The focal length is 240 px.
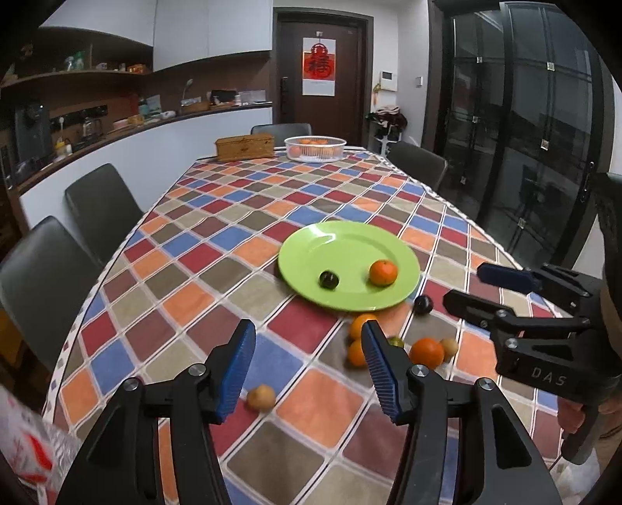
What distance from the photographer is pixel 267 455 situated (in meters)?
0.163

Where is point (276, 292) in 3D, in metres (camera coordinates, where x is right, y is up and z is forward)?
(-0.045, -0.040, 0.329)

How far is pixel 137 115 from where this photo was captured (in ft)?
4.573

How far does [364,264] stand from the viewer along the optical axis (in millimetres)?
374

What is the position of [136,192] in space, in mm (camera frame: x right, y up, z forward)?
(-1058, 442, 1143)

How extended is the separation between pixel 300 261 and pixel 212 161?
867 mm

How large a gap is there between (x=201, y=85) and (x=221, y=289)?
2.229 metres

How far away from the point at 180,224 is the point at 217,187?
227mm

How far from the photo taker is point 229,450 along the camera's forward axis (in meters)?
0.162

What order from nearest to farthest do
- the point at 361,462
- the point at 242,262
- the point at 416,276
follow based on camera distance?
the point at 361,462 → the point at 416,276 → the point at 242,262

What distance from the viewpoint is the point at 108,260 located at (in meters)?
0.728

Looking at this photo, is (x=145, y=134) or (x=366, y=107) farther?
(x=366, y=107)

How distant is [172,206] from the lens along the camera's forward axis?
57.8 centimetres

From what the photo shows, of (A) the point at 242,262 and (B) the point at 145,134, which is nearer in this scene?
(A) the point at 242,262

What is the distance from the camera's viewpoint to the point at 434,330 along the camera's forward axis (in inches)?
10.81

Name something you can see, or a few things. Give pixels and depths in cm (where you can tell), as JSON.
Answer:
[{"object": "green plate", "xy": [350, 241], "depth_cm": 42.3}, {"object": "wicker box", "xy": [245, 147], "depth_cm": 90.5}, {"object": "crinkly bag", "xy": [23, 447]}]

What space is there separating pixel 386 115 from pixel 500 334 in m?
2.335

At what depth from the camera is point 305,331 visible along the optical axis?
0.279m
